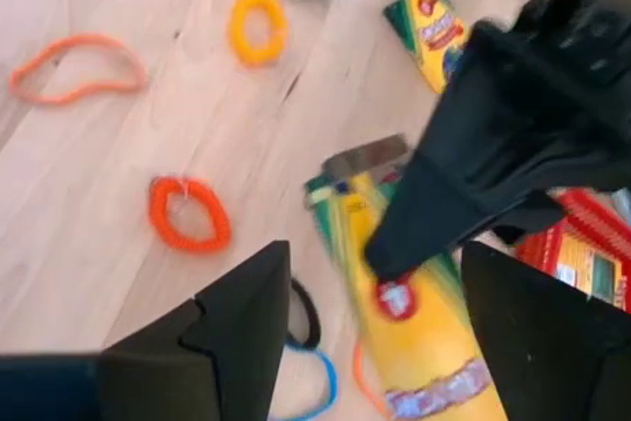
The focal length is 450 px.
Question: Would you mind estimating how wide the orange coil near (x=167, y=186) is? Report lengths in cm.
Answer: 4.6 centimetres

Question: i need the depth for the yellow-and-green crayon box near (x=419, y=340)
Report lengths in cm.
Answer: 13.1 centimetres

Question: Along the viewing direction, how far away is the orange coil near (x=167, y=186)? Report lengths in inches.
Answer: 10.9 inches

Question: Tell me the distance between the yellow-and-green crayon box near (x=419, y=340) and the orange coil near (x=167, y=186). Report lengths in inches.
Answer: 7.9 inches

